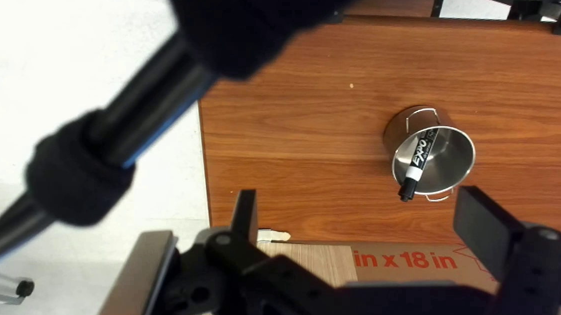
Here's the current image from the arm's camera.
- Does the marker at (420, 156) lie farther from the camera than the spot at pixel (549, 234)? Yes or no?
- Yes.
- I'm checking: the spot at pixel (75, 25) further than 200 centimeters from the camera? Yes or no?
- No.
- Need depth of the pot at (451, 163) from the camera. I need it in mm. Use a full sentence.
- The distance from the camera to the pot at (451, 163) is 473 millimeters.
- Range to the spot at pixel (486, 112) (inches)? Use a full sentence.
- Measured from the camera, the spot at pixel (486, 112) is 18.6 inches away.
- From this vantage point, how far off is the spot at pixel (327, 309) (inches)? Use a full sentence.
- The spot at pixel (327, 309) sits 3.0 inches from the camera.
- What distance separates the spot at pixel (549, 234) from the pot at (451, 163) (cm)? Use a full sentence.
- In the real scene, the spot at pixel (549, 234) and the pot at (451, 163) are separated by 38.8 centimeters, point to point.
